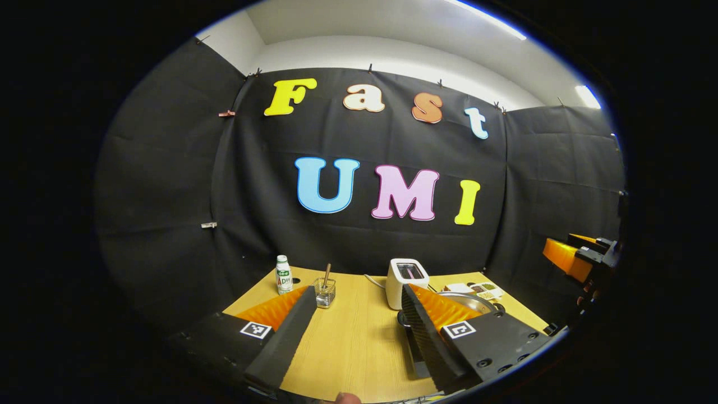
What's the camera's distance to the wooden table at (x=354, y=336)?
The camera is 41.5 cm from the wooden table at (x=354, y=336).
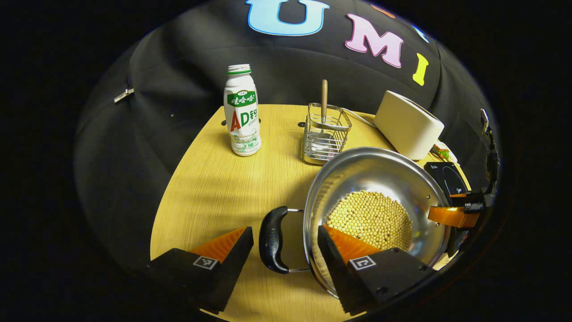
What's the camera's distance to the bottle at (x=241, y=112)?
The camera is 20.3 cm from the bottle at (x=241, y=112).
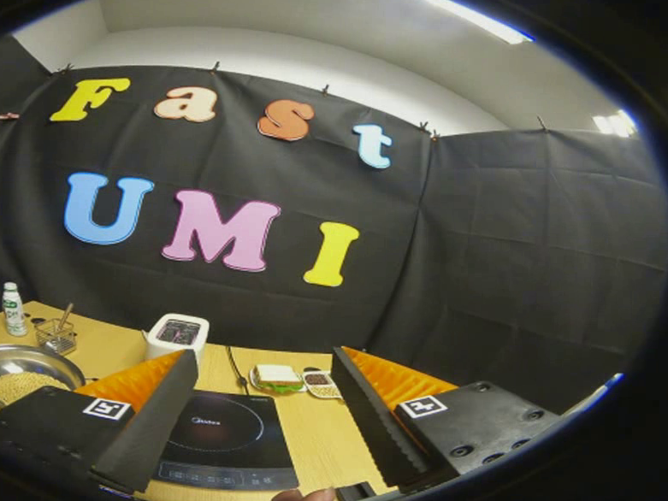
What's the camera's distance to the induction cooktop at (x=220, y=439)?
The camera is 28.4 cm from the induction cooktop at (x=220, y=439).
